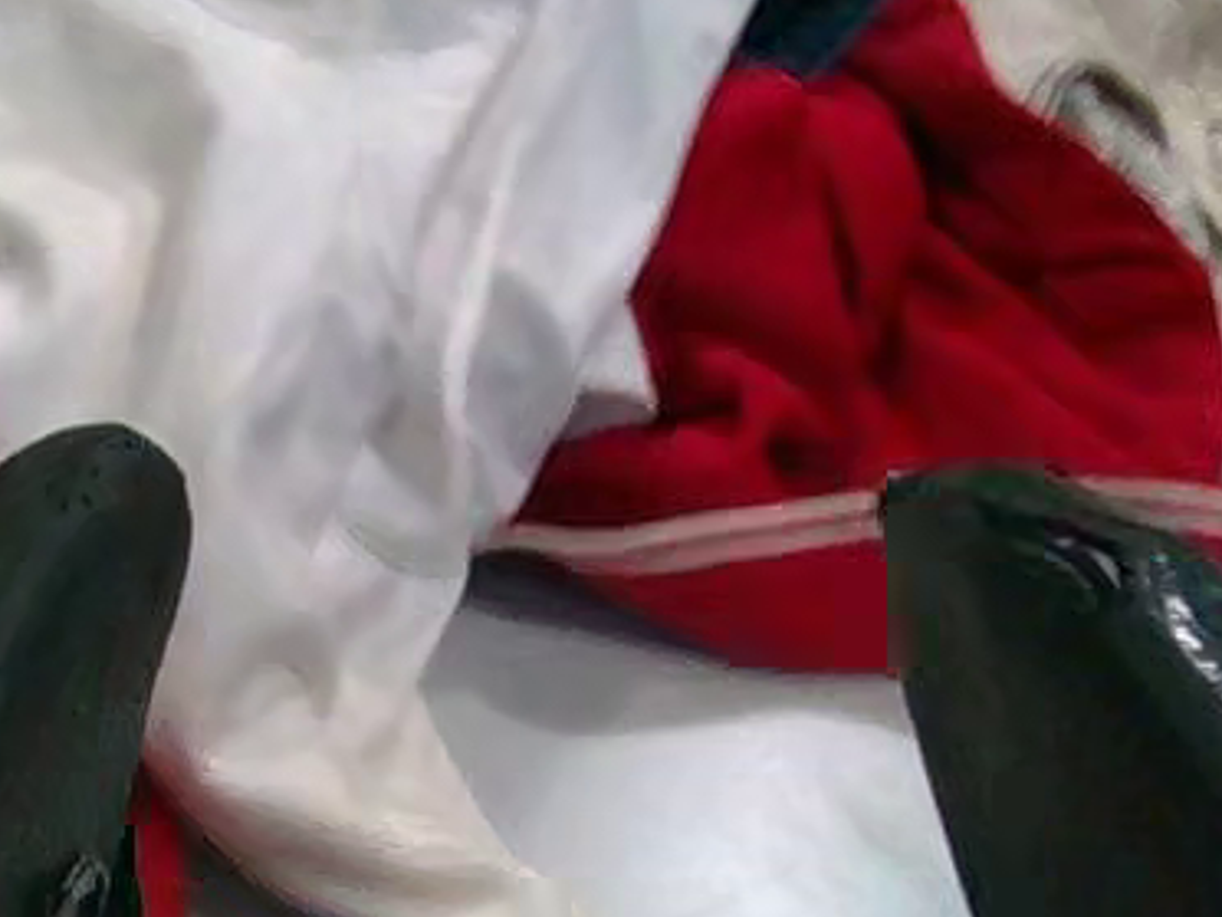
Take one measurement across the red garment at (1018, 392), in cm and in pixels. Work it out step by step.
Actual size: about 14.6 cm
Edge pixels: (665, 230), (1220, 485)
Size in pixels = sqrt((1220 - 665)^2 + (485 - 230)^2) = 611 px
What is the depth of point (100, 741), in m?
0.081
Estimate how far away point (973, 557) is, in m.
0.086
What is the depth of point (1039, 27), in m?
0.484
